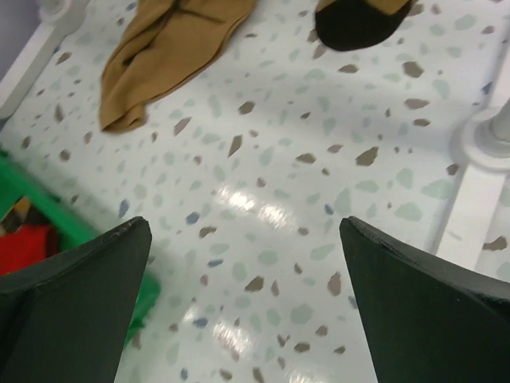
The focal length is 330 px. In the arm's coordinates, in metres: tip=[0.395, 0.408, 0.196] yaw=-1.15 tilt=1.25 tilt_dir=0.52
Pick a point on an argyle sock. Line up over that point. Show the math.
Argyle sock: pixel (366, 2)
Going straight down, the gripper lands at: (298, 268)
Error right in the picture ≈ 0.073 m
Error up in the picture ≈ 0.154 m
Picture right, in the arm's axes = (cos(yaw), sin(yaw)) = (cos(-1.15), sin(-1.15)) = (0.408, -0.913)
Picture up, in the arm's axes = (-sin(yaw), cos(yaw)) = (0.913, 0.408)
Move = error right × picture right + error up × picture up = 0.073 × (0.408, -0.913) + 0.154 × (0.913, 0.408) = (0.170, -0.004) m
New position = tip + move = (0.395, 0.408) + (0.170, -0.004) = (0.565, 0.404) m
Distance to move = √(0.170² + (-0.004)²) = 0.170 m
Lined up before the move (within 0.02 m)? 0.170 ≥ 0.02, so no
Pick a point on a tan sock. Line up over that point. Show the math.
Tan sock: pixel (177, 37)
Going straight down, the gripper lands at: (298, 268)
Error right in the picture ≈ -0.132 m
Error up in the picture ≈ 0.280 m
Picture right, in the arm's axes = (cos(yaw), sin(yaw)) = (cos(-1.15), sin(-1.15)) = (0.408, -0.913)
Picture up, in the arm's axes = (-sin(yaw), cos(yaw)) = (0.913, 0.408)
Move = error right × picture right + error up × picture up = -0.132 × (0.408, -0.913) + 0.280 × (0.913, 0.408) = (0.202, 0.235) m
New position = tip + move = (0.395, 0.408) + (0.202, 0.235) = (0.597, 0.643) m
Distance to move = √(0.202² + 0.235²) = 0.310 m
Lined up before the move (within 0.02 m)? 0.310 ≥ 0.02, so no
